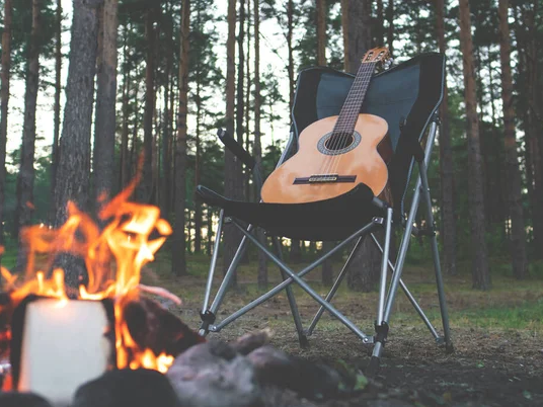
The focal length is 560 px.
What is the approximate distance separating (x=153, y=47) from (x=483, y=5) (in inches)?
356

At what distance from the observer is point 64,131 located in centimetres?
619

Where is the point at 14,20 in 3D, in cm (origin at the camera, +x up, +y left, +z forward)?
(477, 669, 1447)

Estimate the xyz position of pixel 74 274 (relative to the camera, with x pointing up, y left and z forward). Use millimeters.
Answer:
(-875, 2414, 6813)

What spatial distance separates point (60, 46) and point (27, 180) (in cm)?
543

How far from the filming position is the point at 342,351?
3.21 m

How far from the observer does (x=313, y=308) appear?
712cm

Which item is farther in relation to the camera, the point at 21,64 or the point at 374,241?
the point at 21,64

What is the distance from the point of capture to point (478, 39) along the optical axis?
52.4ft

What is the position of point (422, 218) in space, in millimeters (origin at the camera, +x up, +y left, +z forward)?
(-676, -6969, 25897)

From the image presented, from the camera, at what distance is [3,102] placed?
12269 mm

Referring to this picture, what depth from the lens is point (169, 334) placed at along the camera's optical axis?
6.07 feet

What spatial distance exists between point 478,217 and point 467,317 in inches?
195

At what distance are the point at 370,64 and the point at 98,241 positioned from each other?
87.9 inches

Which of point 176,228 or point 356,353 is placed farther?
point 176,228

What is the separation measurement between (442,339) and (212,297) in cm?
622

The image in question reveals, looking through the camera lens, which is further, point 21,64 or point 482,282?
point 21,64

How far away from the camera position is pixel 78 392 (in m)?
1.37

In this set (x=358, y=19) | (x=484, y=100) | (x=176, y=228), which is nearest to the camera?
(x=358, y=19)

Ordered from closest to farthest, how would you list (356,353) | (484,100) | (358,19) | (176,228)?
(356,353) → (358,19) → (176,228) → (484,100)

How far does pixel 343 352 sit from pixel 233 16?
8806mm

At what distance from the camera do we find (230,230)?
33.6 ft

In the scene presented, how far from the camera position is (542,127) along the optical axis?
1722 centimetres
